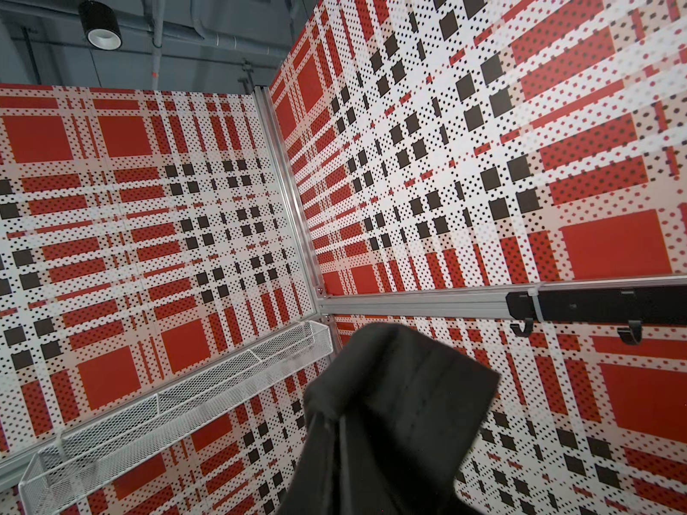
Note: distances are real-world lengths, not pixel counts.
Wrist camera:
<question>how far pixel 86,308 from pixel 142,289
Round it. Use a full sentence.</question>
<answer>The straight-line distance between pixel 86,308 and pixel 142,289 is 0.08 m.</answer>
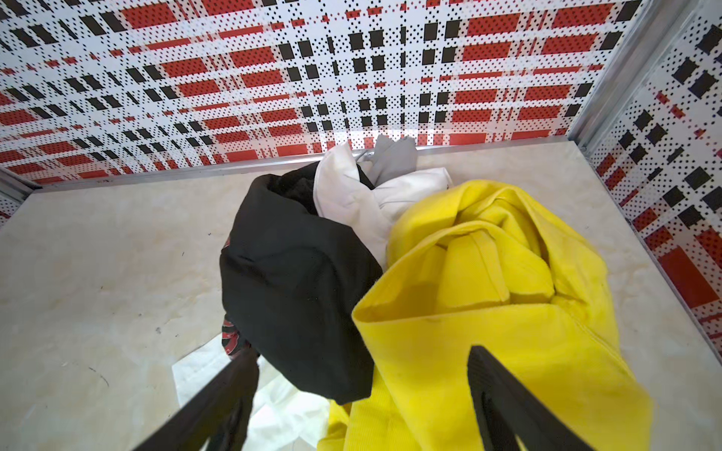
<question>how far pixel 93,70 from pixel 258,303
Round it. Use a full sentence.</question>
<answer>The straight-line distance between pixel 93,70 and pixel 258,303 is 0.51 m.</answer>
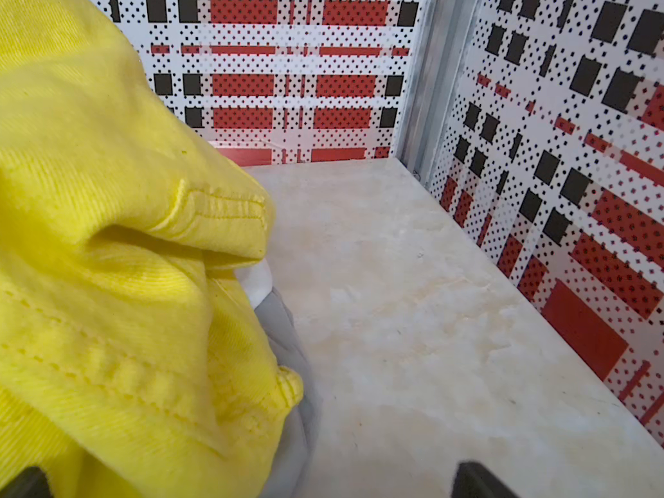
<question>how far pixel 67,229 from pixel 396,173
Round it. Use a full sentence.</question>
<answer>The straight-line distance between pixel 67,229 and pixel 396,173 is 0.41 m.</answer>
